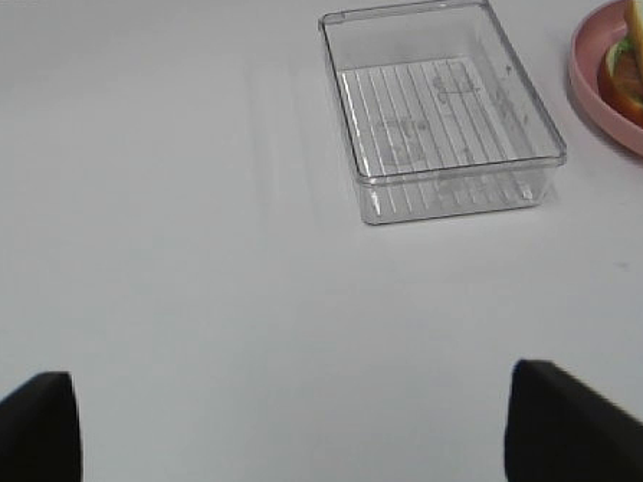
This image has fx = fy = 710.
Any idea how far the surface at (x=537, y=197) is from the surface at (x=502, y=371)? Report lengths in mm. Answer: 133 millimeters
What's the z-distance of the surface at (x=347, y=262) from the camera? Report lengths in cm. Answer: The camera is 45.7 centimeters from the surface at (x=347, y=262).
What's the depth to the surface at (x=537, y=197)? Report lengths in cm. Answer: 48.0 centimeters, roughly.
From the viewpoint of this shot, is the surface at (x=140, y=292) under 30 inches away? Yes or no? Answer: Yes.
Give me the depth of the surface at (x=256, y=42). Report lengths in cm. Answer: Maybe 61.6 centimeters.
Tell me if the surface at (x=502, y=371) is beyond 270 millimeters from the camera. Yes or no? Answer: Yes.
